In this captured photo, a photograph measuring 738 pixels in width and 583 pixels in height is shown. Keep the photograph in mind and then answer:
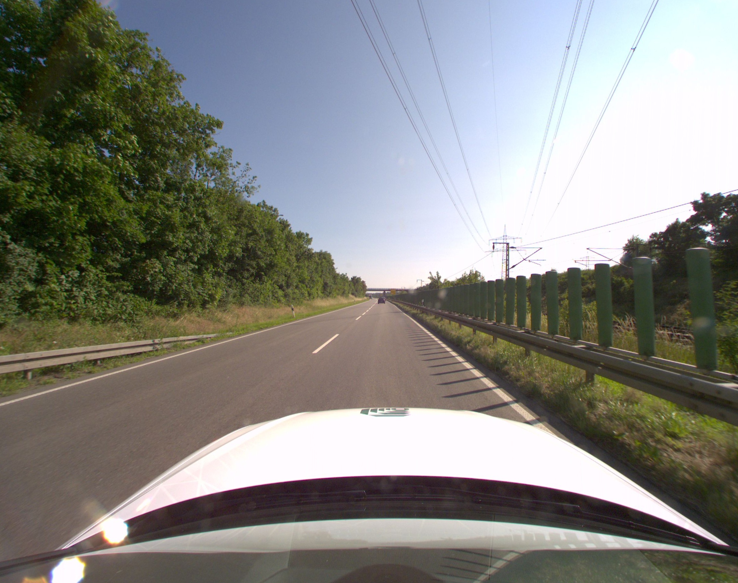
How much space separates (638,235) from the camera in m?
45.0

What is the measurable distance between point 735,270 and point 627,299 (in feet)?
31.0

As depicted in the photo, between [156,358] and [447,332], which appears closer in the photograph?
[156,358]

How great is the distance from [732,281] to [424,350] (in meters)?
39.4

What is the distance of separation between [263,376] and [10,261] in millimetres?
8087

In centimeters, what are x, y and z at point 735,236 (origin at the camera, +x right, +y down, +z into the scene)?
(3599, -534, 2780)

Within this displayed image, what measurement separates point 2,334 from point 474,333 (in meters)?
13.2

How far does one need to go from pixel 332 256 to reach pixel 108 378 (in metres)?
59.7

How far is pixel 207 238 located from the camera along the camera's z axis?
1652cm

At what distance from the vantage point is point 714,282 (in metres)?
2.82

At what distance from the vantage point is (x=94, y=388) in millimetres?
5437

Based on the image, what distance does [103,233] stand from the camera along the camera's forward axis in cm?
1165

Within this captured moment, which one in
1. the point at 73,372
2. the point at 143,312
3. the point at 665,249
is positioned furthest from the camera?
the point at 665,249

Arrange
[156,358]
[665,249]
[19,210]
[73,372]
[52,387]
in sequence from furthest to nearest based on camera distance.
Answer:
[665,249], [19,210], [156,358], [73,372], [52,387]

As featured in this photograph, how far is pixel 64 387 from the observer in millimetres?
5524

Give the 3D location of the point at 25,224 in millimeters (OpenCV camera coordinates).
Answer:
(-10112, -1962, 9247)

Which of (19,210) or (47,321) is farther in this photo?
(47,321)

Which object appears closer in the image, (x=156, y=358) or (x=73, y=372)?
(x=73, y=372)

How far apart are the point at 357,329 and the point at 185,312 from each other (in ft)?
27.5

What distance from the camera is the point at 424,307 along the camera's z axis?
21.0 meters

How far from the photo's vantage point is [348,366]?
21.4 ft

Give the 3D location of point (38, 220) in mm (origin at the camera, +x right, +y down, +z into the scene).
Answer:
(-9733, -2059, 9235)

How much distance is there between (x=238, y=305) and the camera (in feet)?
68.2
